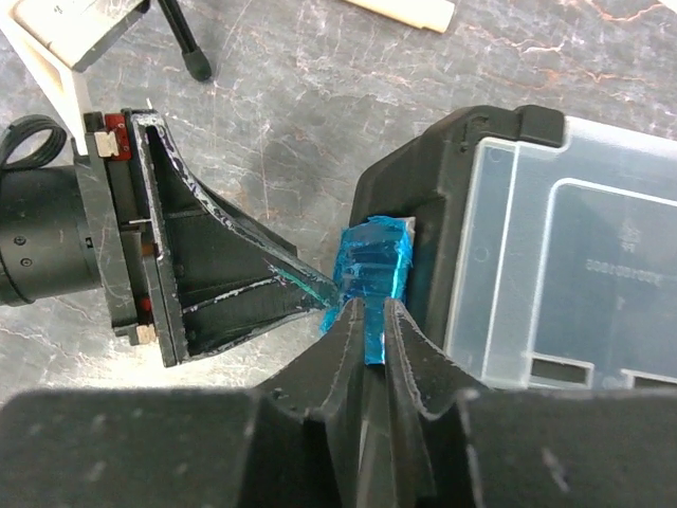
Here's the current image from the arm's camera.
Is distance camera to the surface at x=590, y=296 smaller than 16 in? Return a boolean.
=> True
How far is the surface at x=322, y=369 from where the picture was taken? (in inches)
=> About 3.4 in
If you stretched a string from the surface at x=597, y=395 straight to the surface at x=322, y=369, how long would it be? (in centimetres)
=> About 6.1 cm
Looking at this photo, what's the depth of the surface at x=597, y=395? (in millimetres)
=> About 32 mm
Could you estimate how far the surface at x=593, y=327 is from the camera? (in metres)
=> About 0.181 m
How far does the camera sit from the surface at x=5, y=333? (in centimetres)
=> About 37.8 cm
